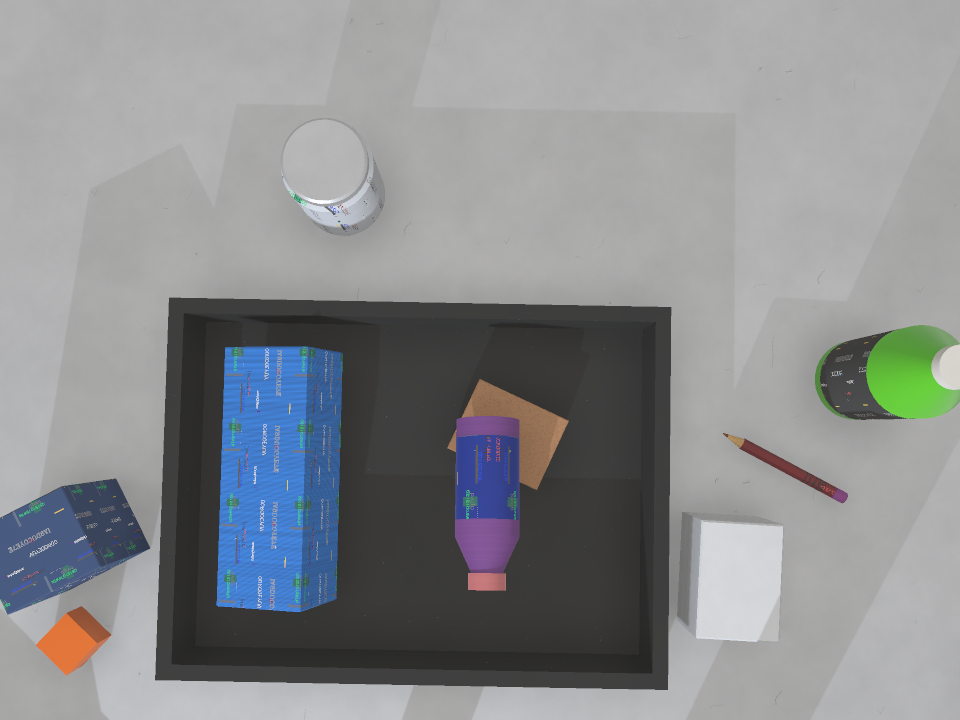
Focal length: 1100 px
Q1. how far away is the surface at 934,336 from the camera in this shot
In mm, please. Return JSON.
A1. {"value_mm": 781}

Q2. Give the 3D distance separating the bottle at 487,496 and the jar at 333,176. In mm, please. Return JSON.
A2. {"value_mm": 271}

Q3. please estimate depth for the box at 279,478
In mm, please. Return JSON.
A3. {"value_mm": 859}

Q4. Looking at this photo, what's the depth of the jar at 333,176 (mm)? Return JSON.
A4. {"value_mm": 825}

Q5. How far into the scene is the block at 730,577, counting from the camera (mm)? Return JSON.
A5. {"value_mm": 852}

